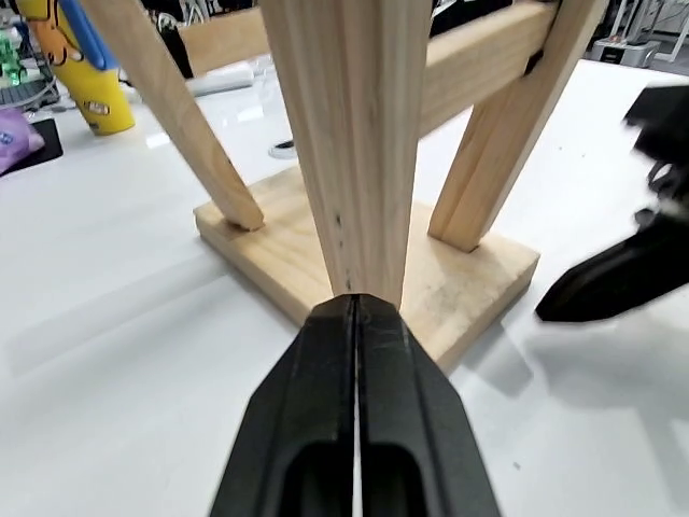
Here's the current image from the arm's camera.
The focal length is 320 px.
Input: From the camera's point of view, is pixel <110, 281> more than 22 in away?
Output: Nope
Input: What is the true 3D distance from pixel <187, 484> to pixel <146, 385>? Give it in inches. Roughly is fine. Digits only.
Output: 3
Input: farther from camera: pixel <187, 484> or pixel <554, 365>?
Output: pixel <554, 365>
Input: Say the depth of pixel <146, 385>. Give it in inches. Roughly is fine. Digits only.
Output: 7
